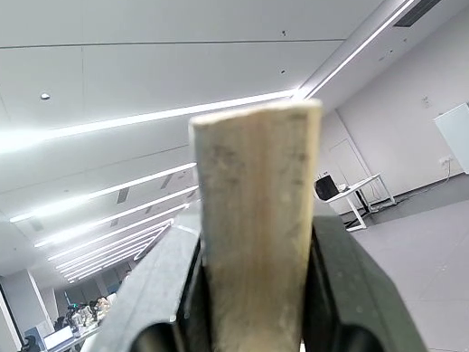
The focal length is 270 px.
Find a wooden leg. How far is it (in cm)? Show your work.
Location: (255, 153)
Edge pixels: (203, 242), (309, 242)
Apparent size = 309 - 203 = 106 px
True size ≈ 2.4 cm
Distance = focal length × true size / apparent size = 270 × 2.4 / 106 = 6.1 cm
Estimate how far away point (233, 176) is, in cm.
5.9
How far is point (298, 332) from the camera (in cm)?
7.0
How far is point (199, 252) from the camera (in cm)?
6.4
